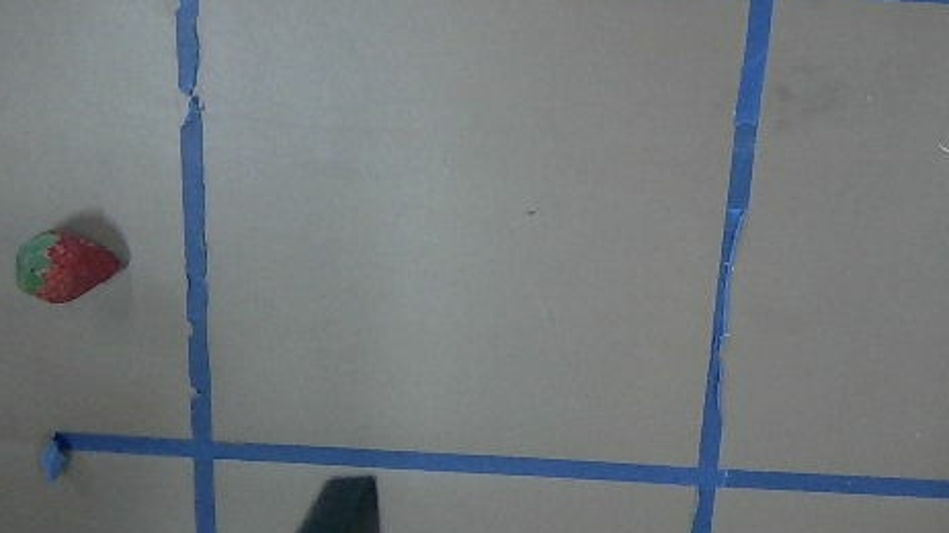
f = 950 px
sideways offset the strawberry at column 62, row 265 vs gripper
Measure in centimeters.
Left 23.8 cm.
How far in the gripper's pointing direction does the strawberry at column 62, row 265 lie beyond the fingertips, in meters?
0.238 m.
